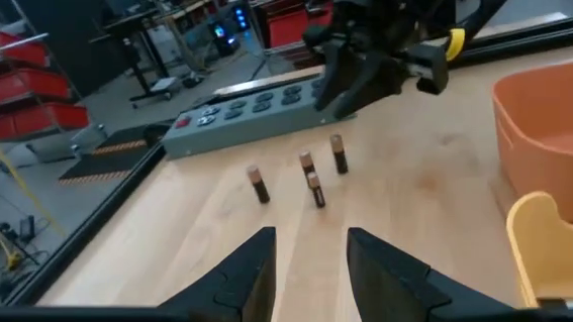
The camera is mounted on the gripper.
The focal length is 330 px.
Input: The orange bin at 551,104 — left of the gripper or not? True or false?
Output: false
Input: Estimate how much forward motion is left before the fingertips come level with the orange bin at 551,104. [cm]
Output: 23.9
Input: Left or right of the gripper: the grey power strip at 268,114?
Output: left
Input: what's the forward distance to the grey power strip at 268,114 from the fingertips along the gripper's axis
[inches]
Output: 17.5
